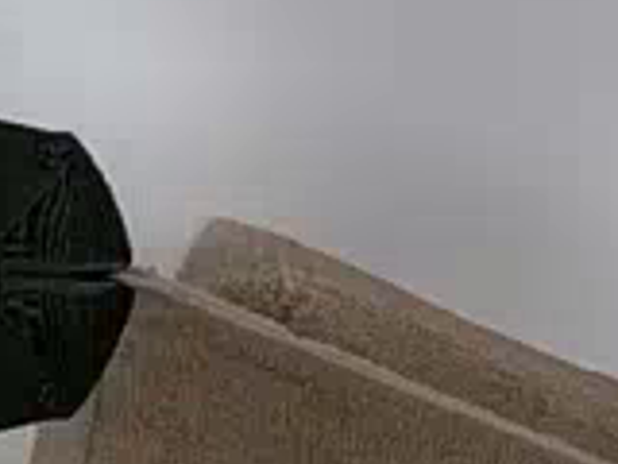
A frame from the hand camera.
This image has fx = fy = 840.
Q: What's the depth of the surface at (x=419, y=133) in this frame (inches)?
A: 12.5 in
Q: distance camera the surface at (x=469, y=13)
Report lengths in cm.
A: 34.4 cm
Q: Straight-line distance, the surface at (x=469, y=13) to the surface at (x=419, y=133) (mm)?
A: 64 mm
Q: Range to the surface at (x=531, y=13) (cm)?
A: 34.8 cm
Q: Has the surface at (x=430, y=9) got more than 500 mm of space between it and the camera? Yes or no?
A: no
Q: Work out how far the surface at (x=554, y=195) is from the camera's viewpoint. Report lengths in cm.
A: 31.0 cm
